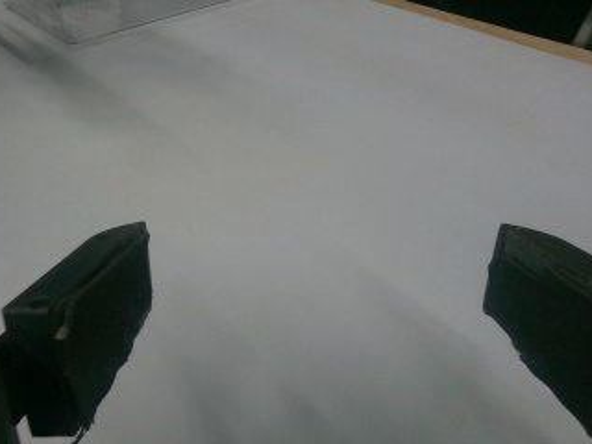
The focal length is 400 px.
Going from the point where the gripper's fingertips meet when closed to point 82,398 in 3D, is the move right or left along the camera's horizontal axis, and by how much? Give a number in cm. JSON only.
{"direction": "left", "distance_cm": 3.7}

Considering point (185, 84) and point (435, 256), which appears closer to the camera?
point (435, 256)

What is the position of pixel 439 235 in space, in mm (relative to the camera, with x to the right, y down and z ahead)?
(71, 7, 203)

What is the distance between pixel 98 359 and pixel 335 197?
16.7 cm

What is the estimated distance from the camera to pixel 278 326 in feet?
0.533

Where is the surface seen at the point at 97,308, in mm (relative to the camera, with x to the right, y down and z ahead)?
(-33, 14, 65)

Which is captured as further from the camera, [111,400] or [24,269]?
[24,269]

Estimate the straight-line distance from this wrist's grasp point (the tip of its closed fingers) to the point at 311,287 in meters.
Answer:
0.068

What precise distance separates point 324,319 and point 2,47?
369mm

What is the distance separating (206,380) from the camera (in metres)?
0.145

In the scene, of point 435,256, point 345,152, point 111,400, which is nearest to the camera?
point 111,400

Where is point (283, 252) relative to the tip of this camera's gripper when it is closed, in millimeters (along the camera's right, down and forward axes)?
(-9, 8, 78)

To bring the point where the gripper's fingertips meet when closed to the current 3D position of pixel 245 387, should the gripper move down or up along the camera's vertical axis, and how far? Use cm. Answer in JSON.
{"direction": "down", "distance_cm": 5.3}

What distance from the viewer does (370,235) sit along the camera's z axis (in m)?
0.201

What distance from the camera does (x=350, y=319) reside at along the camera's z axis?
16.7cm

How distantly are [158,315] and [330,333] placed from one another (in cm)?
7.0

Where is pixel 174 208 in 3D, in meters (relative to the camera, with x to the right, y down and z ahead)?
(-0.063, -0.007, 0.207)

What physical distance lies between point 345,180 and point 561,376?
0.165m

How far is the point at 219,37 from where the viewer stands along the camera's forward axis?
365 millimetres

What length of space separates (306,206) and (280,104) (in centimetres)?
10.7

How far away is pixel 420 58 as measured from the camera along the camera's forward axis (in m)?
0.351

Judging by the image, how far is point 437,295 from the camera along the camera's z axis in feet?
0.583

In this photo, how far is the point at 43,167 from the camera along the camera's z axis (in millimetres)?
224

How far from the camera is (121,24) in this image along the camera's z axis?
14.56 inches

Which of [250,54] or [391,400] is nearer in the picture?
[391,400]

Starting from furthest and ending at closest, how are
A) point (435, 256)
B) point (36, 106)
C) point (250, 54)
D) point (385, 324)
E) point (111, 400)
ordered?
1. point (250, 54)
2. point (36, 106)
3. point (435, 256)
4. point (385, 324)
5. point (111, 400)

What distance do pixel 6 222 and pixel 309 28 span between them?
0.315 m
